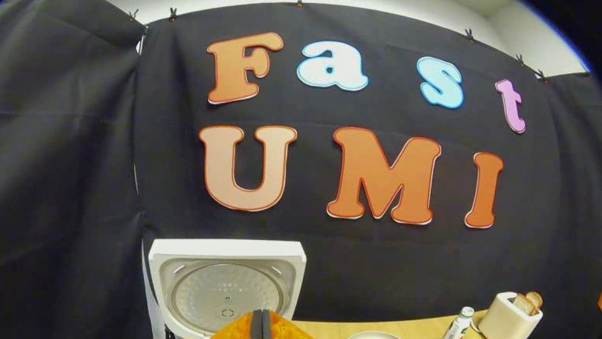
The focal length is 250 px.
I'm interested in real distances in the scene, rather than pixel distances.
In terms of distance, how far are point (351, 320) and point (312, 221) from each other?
1.513 feet

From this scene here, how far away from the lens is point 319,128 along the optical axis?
30.93 inches

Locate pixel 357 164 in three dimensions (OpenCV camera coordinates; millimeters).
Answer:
(177, -23, 772)

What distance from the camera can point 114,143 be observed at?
69.3 centimetres

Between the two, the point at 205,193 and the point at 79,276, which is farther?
the point at 205,193

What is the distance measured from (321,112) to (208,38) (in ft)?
1.89

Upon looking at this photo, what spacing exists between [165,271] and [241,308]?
0.15 m

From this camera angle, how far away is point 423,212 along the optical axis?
75.4 centimetres

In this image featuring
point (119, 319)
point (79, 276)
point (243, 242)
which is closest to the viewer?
point (243, 242)

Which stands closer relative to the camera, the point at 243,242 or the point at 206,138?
the point at 243,242

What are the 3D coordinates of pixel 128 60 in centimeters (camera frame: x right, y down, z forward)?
(-65.9, -55.7, 75.4)

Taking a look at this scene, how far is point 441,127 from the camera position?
76.4cm

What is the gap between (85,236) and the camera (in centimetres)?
51.5

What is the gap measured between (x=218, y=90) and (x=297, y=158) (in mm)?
395

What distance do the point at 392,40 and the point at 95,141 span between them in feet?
3.65

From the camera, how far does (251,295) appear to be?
348mm

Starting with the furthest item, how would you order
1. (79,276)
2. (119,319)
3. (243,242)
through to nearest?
(119,319), (79,276), (243,242)

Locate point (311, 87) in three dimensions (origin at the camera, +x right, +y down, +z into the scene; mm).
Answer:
(44, -312, 797)

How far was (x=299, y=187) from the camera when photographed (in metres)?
0.78

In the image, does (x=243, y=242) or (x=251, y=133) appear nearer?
(x=243, y=242)

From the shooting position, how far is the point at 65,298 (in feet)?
1.18

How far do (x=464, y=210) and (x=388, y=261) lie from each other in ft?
1.15

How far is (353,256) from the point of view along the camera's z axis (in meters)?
0.76
